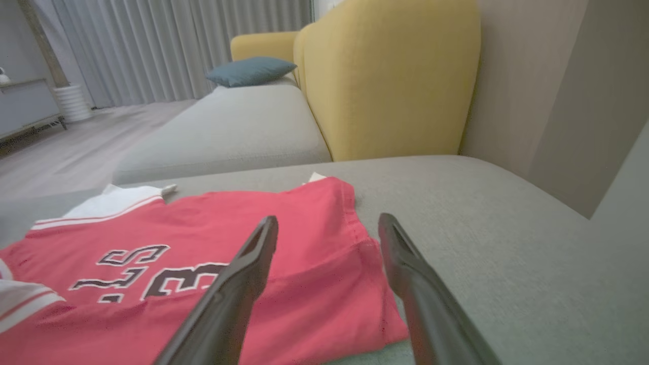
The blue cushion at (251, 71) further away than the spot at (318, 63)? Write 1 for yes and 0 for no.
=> 1
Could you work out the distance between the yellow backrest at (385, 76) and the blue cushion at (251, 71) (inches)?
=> They're about 51.7 in apart.
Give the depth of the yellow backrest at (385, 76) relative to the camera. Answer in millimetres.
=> 502 mm from the camera.
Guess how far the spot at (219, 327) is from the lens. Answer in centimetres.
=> Around 6.2 cm.
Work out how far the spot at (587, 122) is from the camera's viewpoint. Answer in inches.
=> That's 16.9 in.
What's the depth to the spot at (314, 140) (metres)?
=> Estimated at 0.686 m.
